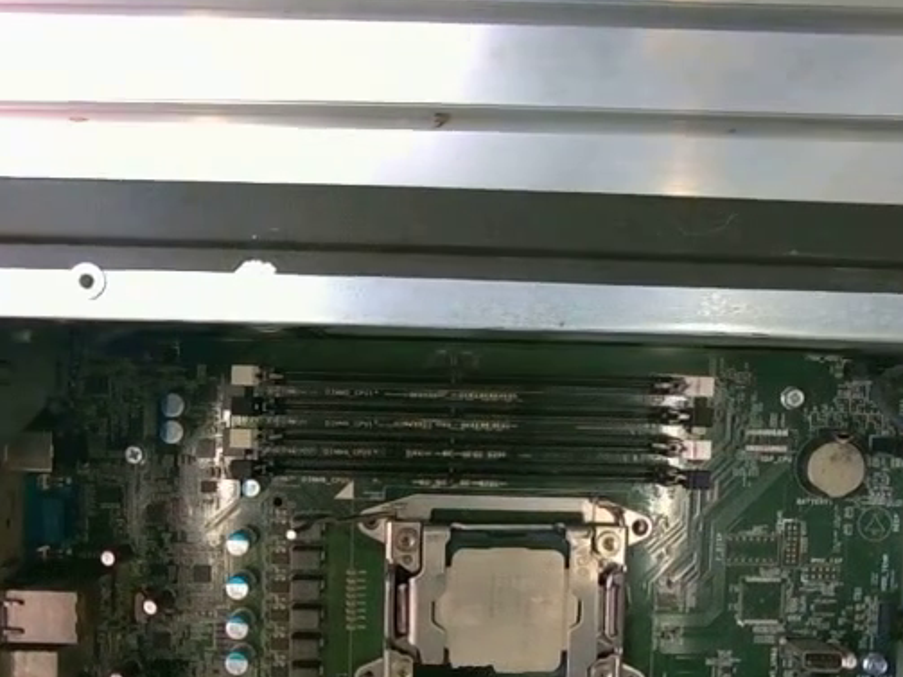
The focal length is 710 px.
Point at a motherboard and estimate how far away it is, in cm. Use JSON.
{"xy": [279, 521], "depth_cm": 25.1}
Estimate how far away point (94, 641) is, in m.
0.25
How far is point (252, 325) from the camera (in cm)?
10.3
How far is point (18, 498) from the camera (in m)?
0.23
